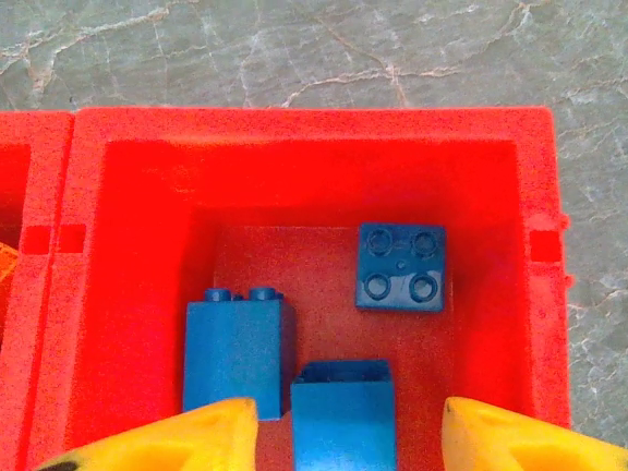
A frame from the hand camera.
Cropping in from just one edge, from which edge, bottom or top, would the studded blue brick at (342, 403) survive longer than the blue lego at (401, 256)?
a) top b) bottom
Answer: a
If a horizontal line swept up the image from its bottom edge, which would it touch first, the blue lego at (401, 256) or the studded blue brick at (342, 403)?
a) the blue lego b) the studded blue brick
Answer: b
